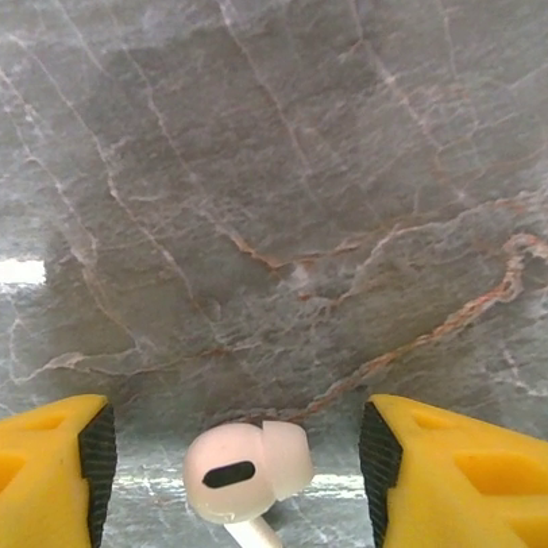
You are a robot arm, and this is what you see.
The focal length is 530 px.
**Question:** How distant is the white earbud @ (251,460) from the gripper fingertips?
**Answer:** 0.9 cm

